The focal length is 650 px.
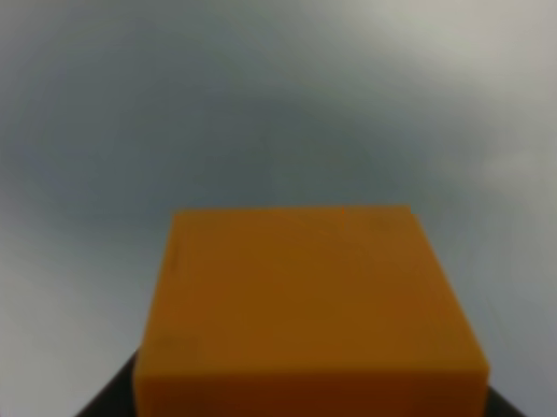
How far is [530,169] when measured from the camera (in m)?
0.193

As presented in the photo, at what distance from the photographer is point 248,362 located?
8.5 cm

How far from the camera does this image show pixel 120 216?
0.684ft

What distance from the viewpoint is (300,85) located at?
0.188 m

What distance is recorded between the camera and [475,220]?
0.659 ft

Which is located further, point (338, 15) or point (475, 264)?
point (475, 264)

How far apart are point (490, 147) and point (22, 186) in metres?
0.144

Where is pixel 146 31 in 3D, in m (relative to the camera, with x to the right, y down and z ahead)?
(-0.037, -0.050, 0.185)

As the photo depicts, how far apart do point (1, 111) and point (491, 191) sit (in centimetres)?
14.9

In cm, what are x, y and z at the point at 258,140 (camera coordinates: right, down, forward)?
(-0.6, -2.1, 19.5)

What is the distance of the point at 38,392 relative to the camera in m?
0.239

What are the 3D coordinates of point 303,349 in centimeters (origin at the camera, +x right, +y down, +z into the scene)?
(0.3, 1.9, 8.8)

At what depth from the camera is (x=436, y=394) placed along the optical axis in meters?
0.084

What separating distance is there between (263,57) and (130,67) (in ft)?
0.128

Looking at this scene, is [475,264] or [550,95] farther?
[475,264]

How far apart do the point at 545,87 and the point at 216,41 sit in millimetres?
93

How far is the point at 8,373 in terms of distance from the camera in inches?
9.31

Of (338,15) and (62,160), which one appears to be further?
(62,160)

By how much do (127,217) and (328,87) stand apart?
0.076 m

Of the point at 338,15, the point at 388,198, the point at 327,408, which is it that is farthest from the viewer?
the point at 388,198

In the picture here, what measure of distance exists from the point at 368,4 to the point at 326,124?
0.035 metres

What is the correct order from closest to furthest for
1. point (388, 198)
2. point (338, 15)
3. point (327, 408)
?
point (327, 408), point (338, 15), point (388, 198)

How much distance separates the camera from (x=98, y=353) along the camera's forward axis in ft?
0.756
